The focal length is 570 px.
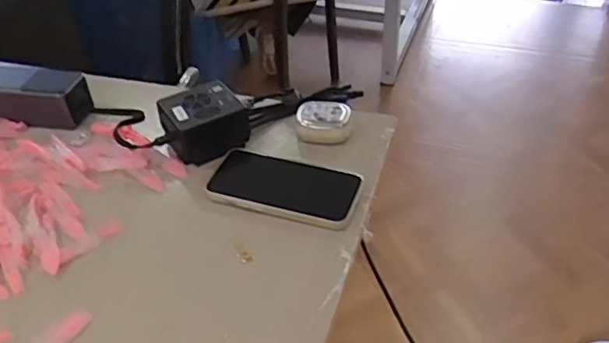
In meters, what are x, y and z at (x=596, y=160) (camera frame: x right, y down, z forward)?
(0.940, -0.036, 1.828)

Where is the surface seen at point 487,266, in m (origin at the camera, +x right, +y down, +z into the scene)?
(0.469, 0.242, 1.455)

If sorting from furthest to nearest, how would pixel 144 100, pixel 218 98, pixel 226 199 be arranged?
pixel 144 100, pixel 218 98, pixel 226 199

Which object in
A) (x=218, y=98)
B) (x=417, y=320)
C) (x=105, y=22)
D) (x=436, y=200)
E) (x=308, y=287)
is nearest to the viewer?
(x=308, y=287)

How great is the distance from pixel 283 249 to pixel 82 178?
22.2 cm

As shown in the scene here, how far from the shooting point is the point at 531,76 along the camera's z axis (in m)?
2.196

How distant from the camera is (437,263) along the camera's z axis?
144.4 cm

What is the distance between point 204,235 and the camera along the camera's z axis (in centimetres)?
51.0

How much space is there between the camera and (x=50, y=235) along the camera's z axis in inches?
20.24

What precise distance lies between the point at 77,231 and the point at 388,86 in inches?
69.70

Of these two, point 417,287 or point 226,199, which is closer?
point 226,199

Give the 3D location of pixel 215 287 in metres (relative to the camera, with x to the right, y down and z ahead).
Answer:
(-0.075, 0.097, 0.479)

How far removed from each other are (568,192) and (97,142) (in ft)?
4.904

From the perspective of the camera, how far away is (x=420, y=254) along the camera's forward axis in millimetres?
1457

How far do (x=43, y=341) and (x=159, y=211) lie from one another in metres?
0.150

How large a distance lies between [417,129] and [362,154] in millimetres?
1440

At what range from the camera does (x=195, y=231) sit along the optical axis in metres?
0.515

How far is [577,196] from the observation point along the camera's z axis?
1711 millimetres

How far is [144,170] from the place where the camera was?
577 mm

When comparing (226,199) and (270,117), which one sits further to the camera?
(270,117)

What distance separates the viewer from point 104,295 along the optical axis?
1.529ft

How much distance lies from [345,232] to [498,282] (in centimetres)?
104.5

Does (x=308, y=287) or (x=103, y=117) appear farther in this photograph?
(x=103, y=117)
